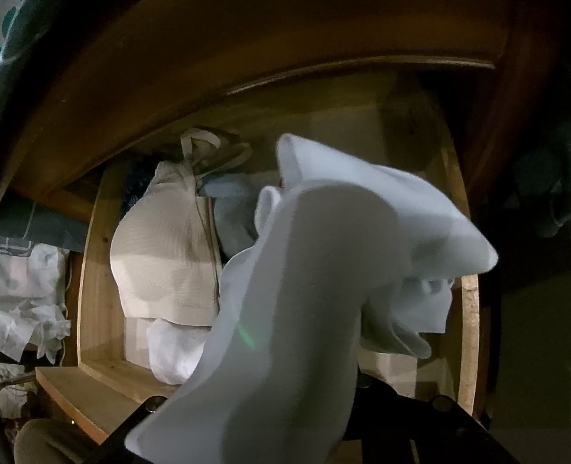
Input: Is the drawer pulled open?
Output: Yes, the drawer is open.
Input: What's farther from the viewpoint: the open wooden drawer seen at x=96, y=280 or the point at x=182, y=310?
Output: the open wooden drawer seen at x=96, y=280
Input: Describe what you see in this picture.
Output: A gripper holds a piece of pale grey or white fabric over an open wooden drawer with a beige bra and other cloth items inside.
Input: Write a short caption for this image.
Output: Pale cloth held above clothing in a wooden drawer.
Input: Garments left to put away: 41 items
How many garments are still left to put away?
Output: There are 41 items left to put away.
